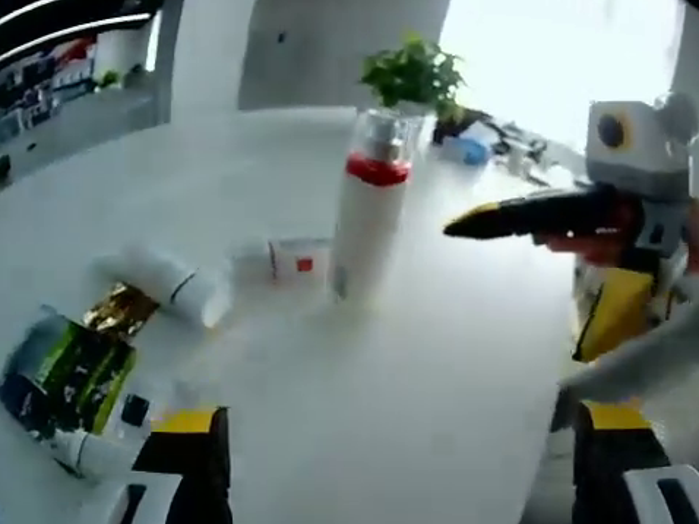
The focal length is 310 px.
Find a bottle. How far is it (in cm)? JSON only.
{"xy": [376, 180], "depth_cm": 19.5}
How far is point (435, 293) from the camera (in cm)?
31.4
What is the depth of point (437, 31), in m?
1.807
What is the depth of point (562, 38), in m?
1.402
